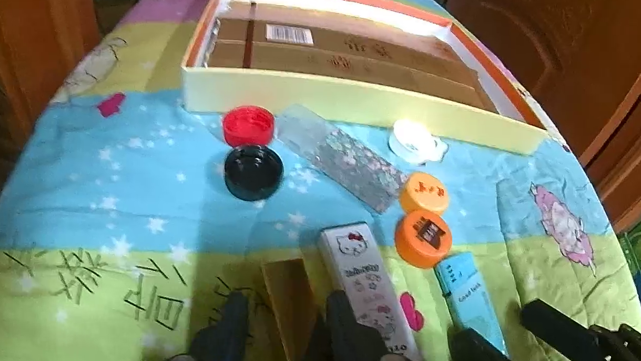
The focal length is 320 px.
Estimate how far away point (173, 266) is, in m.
0.13
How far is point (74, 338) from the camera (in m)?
0.11
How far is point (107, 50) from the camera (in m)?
0.22
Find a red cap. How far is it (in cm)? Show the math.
Pixel: (244, 123)
Endpoints: (222, 126), (273, 125)
Apparent size = sqrt((273 - 222)^2 + (126 - 125)^2) = 51 px
Real size: about 2.9 cm
Depth = focal length * real size / apparent size = 320 * 2.9 / 51 = 18.2 cm
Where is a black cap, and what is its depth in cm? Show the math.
Pixel: (253, 169)
Endpoints: (224, 173), (283, 173)
Apparent size = 283 - 224 = 59 px
Real size: about 3.0 cm
Depth = focal length * real size / apparent size = 320 * 3.0 / 59 = 16.3 cm
